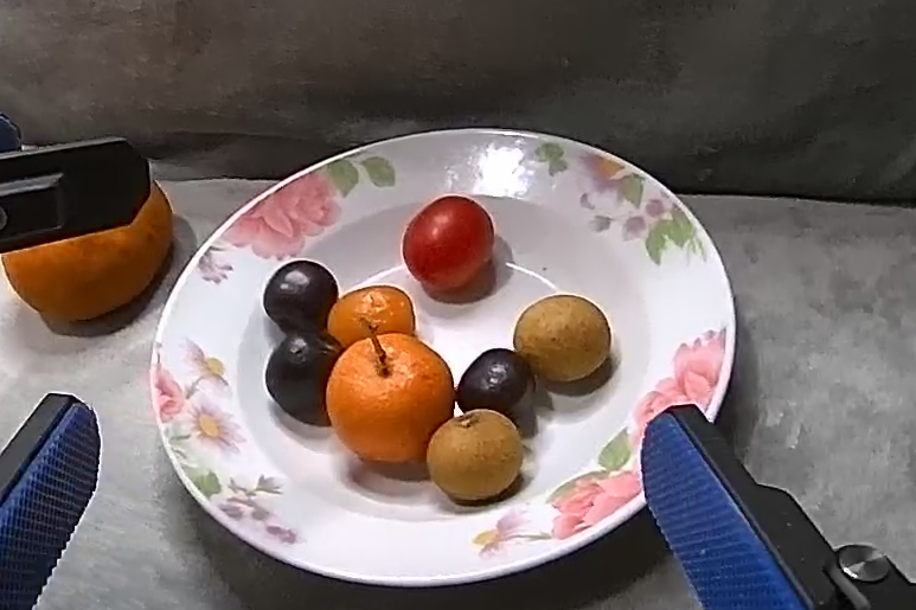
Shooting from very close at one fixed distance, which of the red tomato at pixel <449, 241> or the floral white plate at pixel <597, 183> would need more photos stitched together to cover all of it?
The floral white plate.
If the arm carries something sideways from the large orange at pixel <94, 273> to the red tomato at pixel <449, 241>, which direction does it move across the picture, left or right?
Right.
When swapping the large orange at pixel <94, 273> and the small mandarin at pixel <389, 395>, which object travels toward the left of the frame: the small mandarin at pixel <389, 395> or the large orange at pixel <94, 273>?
The small mandarin.
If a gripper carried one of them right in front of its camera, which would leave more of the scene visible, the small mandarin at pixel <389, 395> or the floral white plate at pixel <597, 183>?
The small mandarin.
